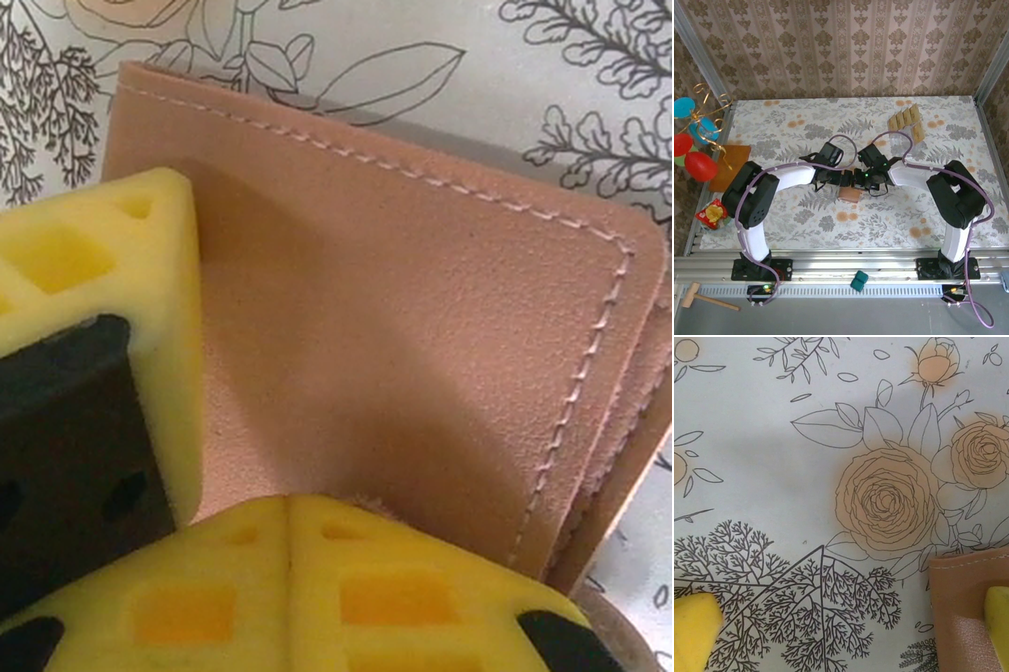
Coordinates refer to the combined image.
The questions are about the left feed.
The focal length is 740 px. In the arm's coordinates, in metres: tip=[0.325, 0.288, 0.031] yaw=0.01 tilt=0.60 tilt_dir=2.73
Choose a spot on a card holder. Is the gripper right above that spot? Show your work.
Card holder: at (427, 310)
Where the gripper would land: (327, 495)
Error right in the picture ≈ 0.013 m
Error up in the picture ≈ 0.028 m
Picture right, in the arm's axes = (cos(yaw), sin(yaw)) = (cos(0.01), sin(0.01)) = (1.000, 0.010)
Picture up, in the arm's axes = (-sin(yaw), cos(yaw)) = (-0.010, 1.000)
Move = error right × picture right + error up × picture up = 0.013 × (1.000, 0.010) + 0.028 × (-0.010, 1.000) = (0.013, 0.028) m
Target = tip + move = (0.325, 0.288) + (0.013, 0.028) = (0.338, 0.316) m
Distance to move = √(0.013² + 0.028²) = 0.031 m
Lined up (within 0.02 m)? 0.031 ≥ 0.02, so no
